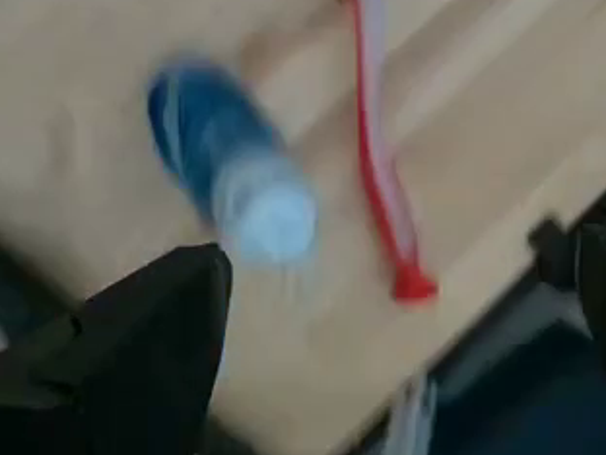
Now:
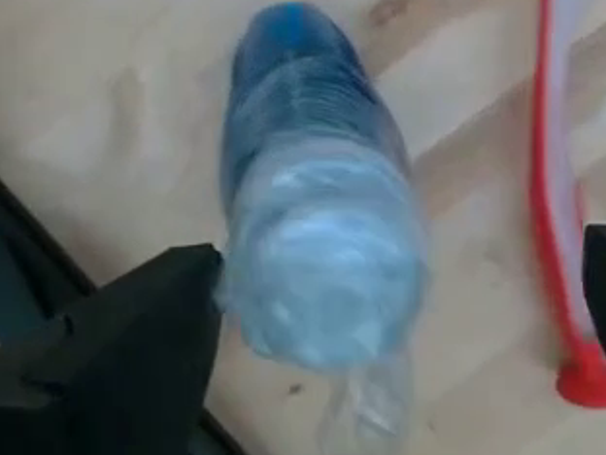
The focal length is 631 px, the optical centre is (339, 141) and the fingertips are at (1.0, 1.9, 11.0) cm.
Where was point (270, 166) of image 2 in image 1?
[232, 171]
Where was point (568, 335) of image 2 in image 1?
[396, 261]
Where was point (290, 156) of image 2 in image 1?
[242, 164]
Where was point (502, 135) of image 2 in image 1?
[339, 127]
